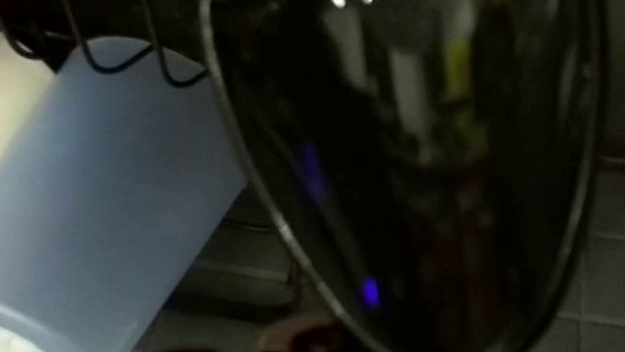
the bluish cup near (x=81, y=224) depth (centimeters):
28.1
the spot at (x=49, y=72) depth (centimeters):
33.7
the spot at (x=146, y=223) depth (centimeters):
29.5
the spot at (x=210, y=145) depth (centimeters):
31.5
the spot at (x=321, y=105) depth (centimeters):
9.6
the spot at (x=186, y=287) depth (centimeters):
36.2
